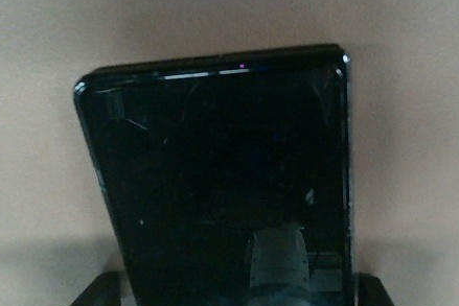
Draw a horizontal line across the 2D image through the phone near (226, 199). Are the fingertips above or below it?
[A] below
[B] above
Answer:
A
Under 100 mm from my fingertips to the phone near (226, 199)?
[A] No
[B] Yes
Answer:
B
